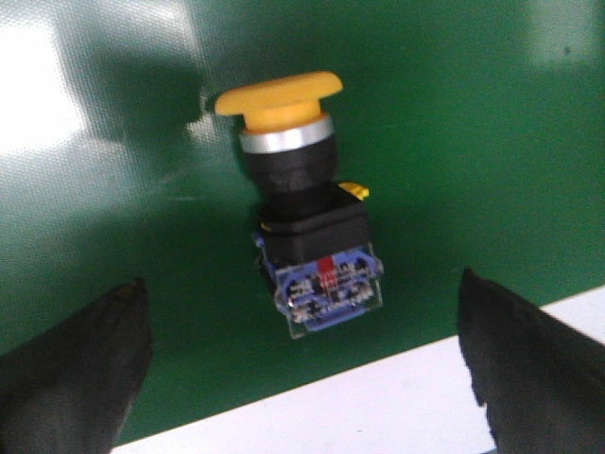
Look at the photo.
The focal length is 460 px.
Ranking point 42,229 and point 427,206 by distance from the camera, which comes out farther?
Point 427,206.

From where the camera sits, does the button at 302,209 lie nearer than point 513,288?
Yes.

Compute the depth of point 67,139 in camera coordinates.
5.9 inches.

Distance of point 417,291 from camera < 10 inches?
Yes.

Point 308,233 vs point 164,304, which is nearer the lens?
Point 308,233.

How far are point 427,206 and the button at 302,209 from each other?
2.3 inches.

Next, the distance between point 42,229 and point 513,288.
7.1 inches.

